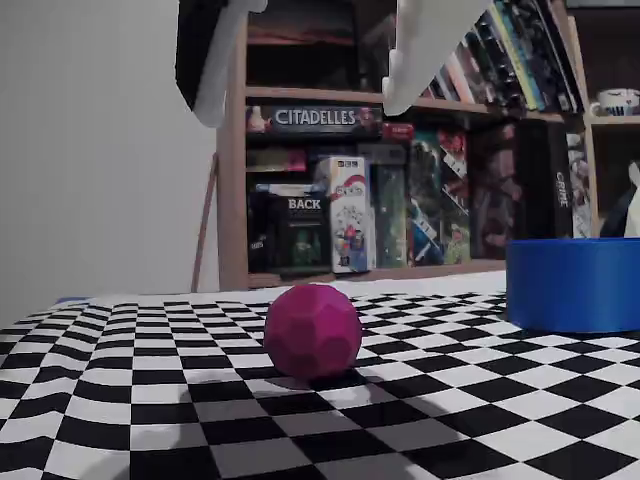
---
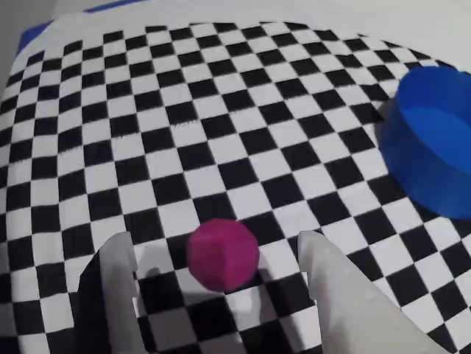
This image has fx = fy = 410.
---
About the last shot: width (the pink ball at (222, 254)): 3.3 centimeters.
